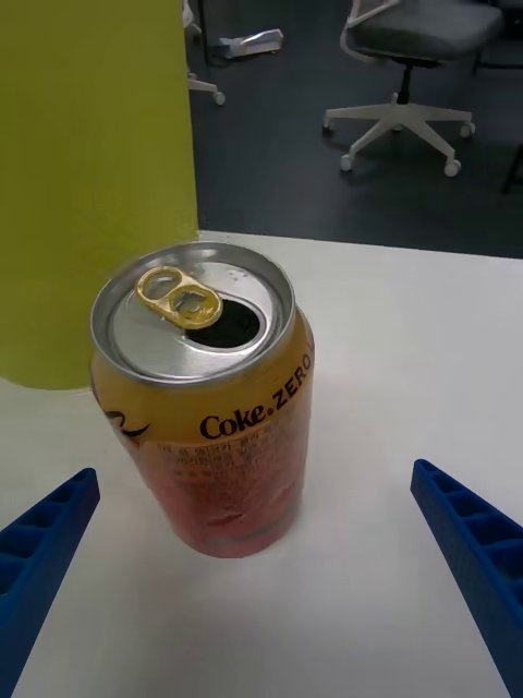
For my lab report, what is the width of the can at (207, 402)?

Around 6.0 cm across.

